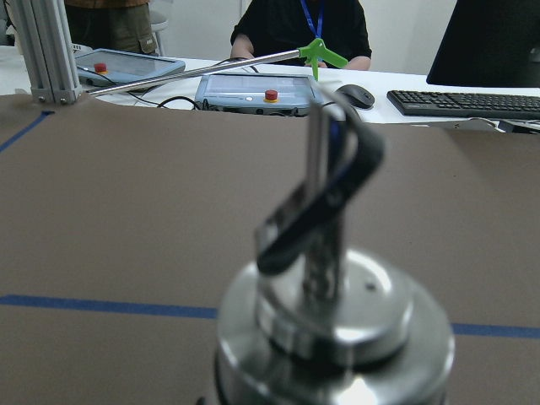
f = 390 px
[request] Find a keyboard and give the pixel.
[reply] (x=472, y=103)
